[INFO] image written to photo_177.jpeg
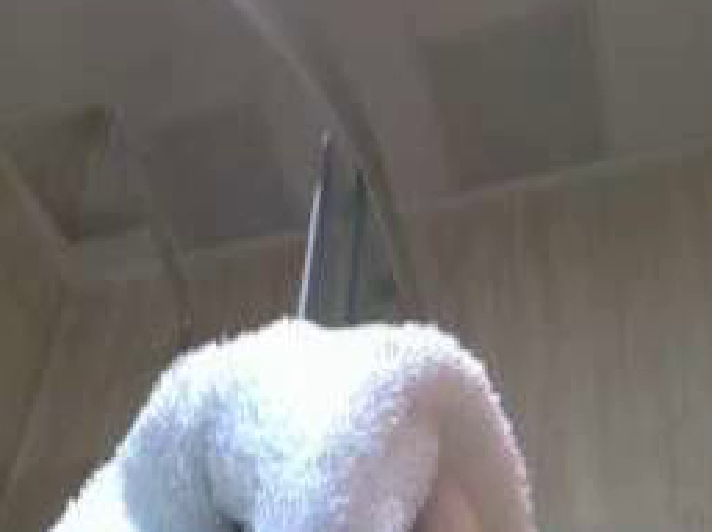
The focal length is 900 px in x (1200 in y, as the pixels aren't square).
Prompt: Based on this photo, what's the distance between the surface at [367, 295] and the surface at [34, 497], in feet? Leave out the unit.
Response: 2.6

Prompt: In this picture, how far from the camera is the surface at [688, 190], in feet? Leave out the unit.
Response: 5.6

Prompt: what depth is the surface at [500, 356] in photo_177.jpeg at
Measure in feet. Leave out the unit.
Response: 5.3

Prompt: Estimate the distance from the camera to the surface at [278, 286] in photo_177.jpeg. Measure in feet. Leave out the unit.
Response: 6.1

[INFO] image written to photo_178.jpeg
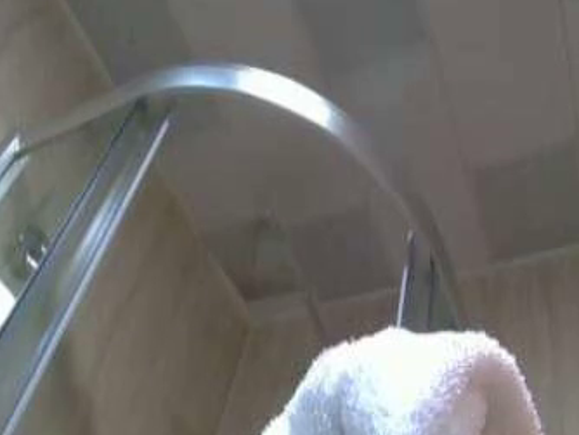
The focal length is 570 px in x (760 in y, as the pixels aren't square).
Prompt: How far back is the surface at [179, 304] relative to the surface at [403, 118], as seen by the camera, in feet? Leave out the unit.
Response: 1.0

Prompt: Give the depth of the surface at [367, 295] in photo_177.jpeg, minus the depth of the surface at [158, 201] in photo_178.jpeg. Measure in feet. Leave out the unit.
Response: -1.5

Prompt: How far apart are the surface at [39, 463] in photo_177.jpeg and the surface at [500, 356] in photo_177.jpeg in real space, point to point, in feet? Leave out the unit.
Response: 3.0

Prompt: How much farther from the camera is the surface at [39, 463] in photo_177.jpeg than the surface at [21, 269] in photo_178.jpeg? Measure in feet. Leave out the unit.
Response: 1.3

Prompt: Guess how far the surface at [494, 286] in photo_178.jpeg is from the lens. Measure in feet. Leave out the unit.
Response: 5.5

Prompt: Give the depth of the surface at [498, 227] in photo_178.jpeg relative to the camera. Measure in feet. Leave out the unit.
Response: 5.3

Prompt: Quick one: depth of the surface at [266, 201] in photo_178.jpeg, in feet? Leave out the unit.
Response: 5.8

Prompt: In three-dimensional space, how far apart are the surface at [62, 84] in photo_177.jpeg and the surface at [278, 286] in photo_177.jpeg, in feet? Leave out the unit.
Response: 1.7

